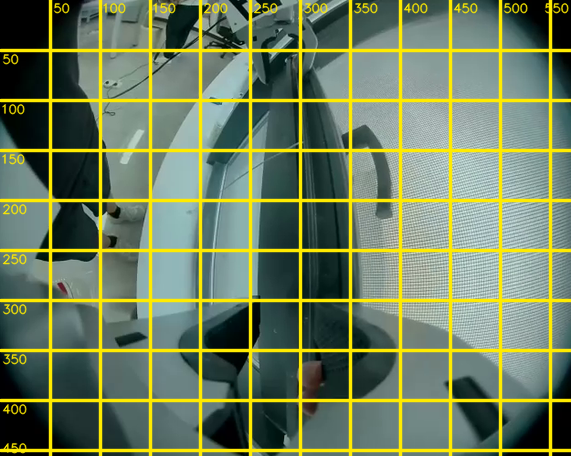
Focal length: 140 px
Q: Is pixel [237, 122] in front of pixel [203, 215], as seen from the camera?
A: Yes
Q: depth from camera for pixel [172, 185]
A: 0.604 meters
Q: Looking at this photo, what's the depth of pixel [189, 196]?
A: 0.652 meters
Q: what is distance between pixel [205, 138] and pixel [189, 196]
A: 0.432 meters
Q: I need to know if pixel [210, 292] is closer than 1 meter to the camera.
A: Yes
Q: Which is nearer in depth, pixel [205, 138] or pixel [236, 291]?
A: Pixel [236, 291]
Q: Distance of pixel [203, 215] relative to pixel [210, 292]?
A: 0.396 meters
